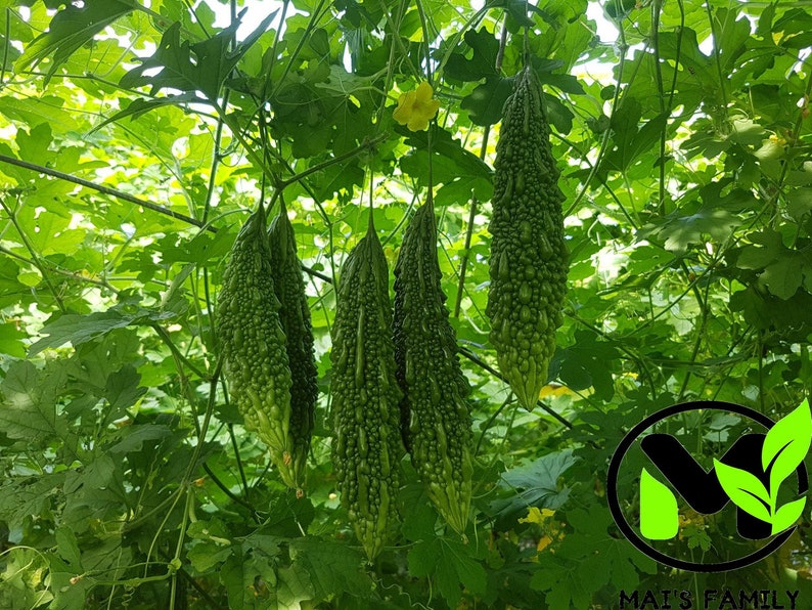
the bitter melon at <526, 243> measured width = 5.1 cm
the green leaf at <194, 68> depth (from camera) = 74.7 cm
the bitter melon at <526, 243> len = 23.6 cm
